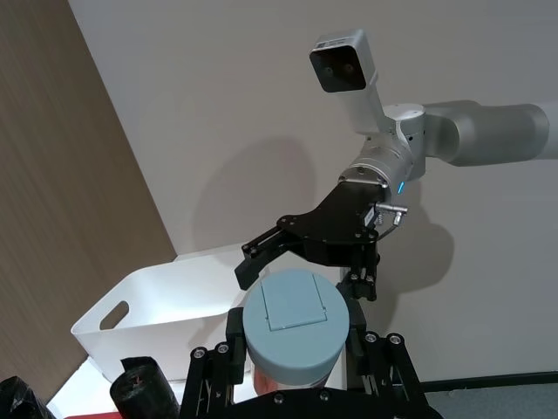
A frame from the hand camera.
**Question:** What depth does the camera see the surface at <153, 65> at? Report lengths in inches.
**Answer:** 31.4 inches

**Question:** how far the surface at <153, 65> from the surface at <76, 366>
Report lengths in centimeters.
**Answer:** 65.0 centimeters

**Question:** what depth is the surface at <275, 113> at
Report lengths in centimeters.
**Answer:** 81.3 centimeters

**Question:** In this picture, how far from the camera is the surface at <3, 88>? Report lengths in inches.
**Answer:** 23.5 inches

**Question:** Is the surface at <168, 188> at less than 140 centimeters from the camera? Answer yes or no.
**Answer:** yes

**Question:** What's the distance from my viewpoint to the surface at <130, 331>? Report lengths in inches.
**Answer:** 19.2 inches

